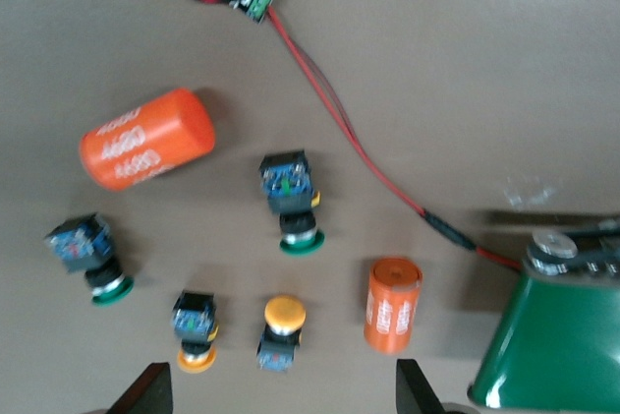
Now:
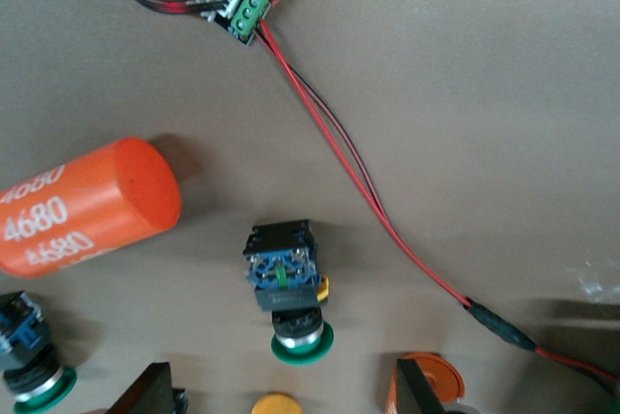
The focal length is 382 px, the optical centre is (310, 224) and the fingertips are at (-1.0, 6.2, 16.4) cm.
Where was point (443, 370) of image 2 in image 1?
[408, 267]
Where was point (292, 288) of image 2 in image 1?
[293, 196]
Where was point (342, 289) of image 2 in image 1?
[331, 205]
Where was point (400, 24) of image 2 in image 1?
[360, 5]
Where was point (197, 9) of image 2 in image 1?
[227, 0]
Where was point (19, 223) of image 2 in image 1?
[111, 147]
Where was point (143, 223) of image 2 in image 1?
[193, 145]
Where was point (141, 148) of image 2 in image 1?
[190, 96]
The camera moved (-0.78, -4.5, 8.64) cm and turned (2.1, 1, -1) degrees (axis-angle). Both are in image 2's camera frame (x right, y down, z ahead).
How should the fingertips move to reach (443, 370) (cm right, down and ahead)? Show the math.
Same point in image 1: (408, 267)
Lens distortion: small
With the camera's turn undone = (408, 267) rotated by (-2.1, -1, 1) degrees = (400, 283)
Disparity in y = 283 − 370 = -87 px
Pixels from centre = 283 − 224 = 59 px
Depth = (focal length × move down − pixels from centre × move ahead) ÷ disparity = (382 × (-4.5) − 59 × 8.64) ÷ (-87) = (-1719 − 509.76) ÷ (-87) = -2228.76 ÷ (-87) = 25.6 cm
Right of the camera = (x − centre x) × depth ÷ focal length = (443 − 310) × 25.6 ÷ 382 = 8.9 cm
Down from the camera = (y − centre y) × depth ÷ focal length = (370 − 224) × 25.6 ÷ 382 = 9.8 cm
Offset = (right, down, depth) − fingertips = (8.9, 9.8, 25.6) − (-1.0, 6.2, 16.4) = (9.9, 3.6, 9.2) cm
Between the fingers? no
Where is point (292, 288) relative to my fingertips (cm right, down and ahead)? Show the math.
Same point in image 1: (293, 196)
Lens distortion: small
With the camera's turn undone = (293, 196) rotated by (-2.1, -1, 1) degrees = (287, 210)
Disparity in y = 210 − 288 = -78 px
Pixels from centre = 210 − 224 = -14 px
Depth = (focal length × move down − pixels from centre × move ahead) ÷ disparity = (382 × (-4.5) − (-14) × 8.64) ÷ (-78) = (-1719 − (-120.96)) ÷ (-78) = -1598.04 ÷ (-78) = 20.5 cm
Right of the camera = (x − centre x) × depth ÷ focal length = (292 − 310) × 20.5 ÷ 382 = -1.0 cm
Down from the camera = (y − centre y) × depth ÷ focal length = (288 − 224) × 20.5 ÷ 382 = 3.4 cm
Offset = (right, down, depth) − fingertips = (-1.0, 3.4, 20.5) − (-1.0, 6.2, 16.4) = (0.0, -2.8, 4.1) cm
Between the fingers? no
